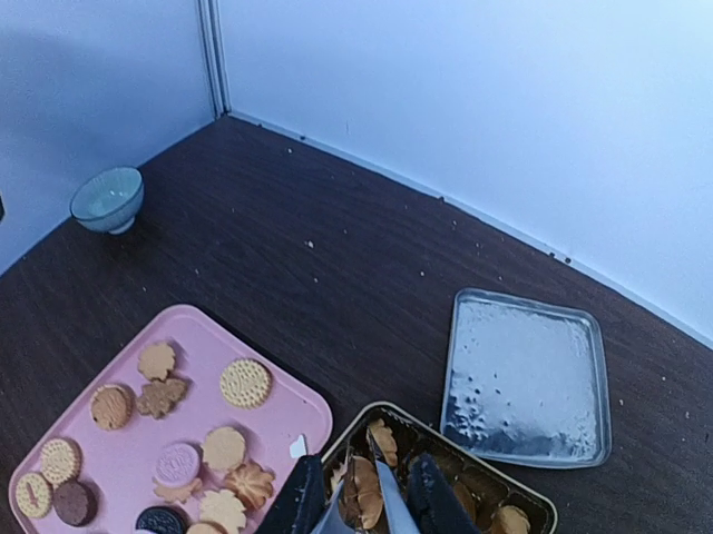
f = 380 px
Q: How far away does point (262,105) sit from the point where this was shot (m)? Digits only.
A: 0.653
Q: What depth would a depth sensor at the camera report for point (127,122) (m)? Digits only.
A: 0.542
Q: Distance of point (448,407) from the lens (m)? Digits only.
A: 0.330
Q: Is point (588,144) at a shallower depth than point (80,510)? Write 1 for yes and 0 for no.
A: 0
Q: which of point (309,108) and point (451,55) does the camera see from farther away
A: point (309,108)
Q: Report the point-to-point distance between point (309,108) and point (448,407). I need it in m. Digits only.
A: 0.507
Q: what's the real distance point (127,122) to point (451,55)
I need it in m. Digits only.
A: 0.537
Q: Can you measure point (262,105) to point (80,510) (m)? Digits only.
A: 0.677
